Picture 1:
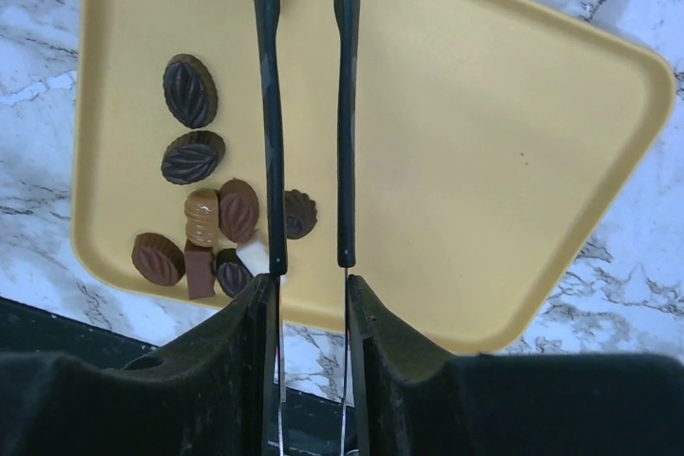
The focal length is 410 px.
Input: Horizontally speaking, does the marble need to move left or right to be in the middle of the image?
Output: left
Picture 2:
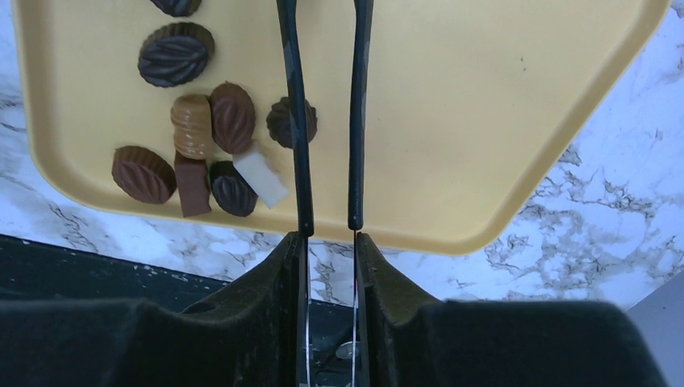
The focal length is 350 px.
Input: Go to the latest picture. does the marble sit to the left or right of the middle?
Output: right
